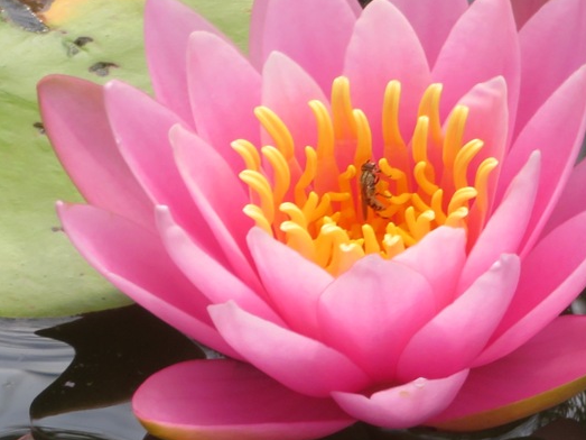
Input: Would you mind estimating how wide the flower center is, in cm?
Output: 4.4 centimeters
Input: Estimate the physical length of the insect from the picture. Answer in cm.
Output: 1.1 centimeters
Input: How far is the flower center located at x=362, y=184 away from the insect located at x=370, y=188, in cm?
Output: 0.2 centimeters
